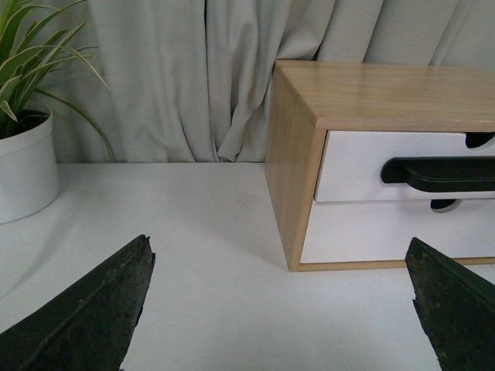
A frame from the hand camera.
Q1. How distant is the handle from the gripper fingertips (cm)?
A1. About 25.5 centimetres from the handle.

Q2. In 3D, how far are the fingertips from the drawer at (354,158) (cm)?
A2. Around 22.5 centimetres to the drawer at (354,158).

